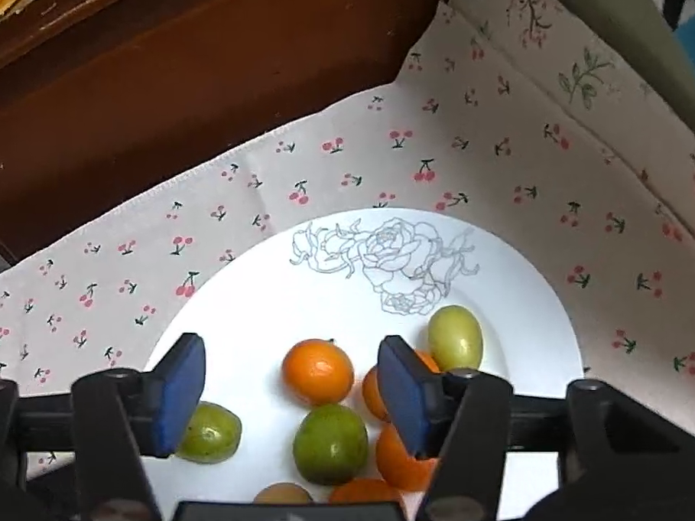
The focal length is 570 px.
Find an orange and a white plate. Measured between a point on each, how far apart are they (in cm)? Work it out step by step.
Orange: pixel (318, 369), depth ≈ 22.4 cm
White plate: pixel (361, 277), depth ≈ 28.1 cm
Offset in the image plane ≈ 4.0 cm
Depth offset = 28.1 − 22.4 = 5.7 cm
Distance = √(offset in the image plane² + depth offset²) = √(4.0² + 5.7²) = 7.0 cm
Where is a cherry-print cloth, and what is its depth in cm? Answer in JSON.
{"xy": [514, 125], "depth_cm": 29.0}
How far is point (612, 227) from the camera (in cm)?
23.3
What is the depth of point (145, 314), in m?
0.326
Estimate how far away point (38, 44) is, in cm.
34.7
